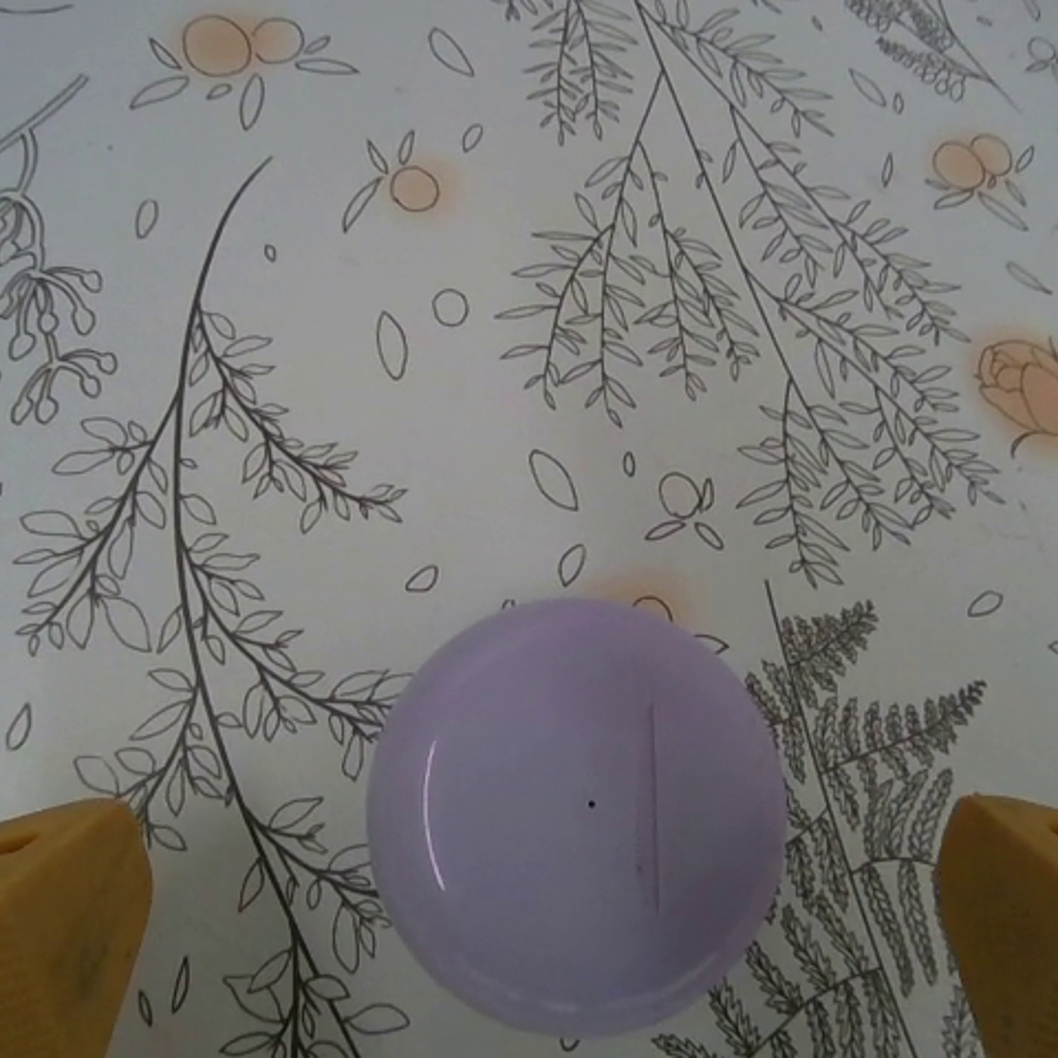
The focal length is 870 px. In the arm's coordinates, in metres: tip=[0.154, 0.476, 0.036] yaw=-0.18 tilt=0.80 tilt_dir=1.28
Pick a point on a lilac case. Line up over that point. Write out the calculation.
Lilac case: at (576, 816)
Spot straight below the gripper: (541, 843)
Gap right in the picture ≈ 0.004 m
Gap up in the picture ≈ 0.003 m
Picture right, in the arm's axes = (cos(yaw), sin(yaw)) = (cos(-0.18), sin(-0.18)) = (0.984, -0.179)
Picture up, in the arm's axes = (-sin(yaw), cos(yaw)) = (0.179, 0.984)
Move = gap right × picture right + gap up × picture up = 0.004 × (0.984, -0.179) + 0.003 × (0.179, 0.984) = (0.004, 0.002) m
New position = tip + move = (0.154, 0.476) + (0.004, 0.002) = (0.158, 0.478) m
Distance to move = √(0.004² + 0.002²) = 0.004 m
Lined up to begin with (within 0.02 m)? 0.004 < 0.02, so yes
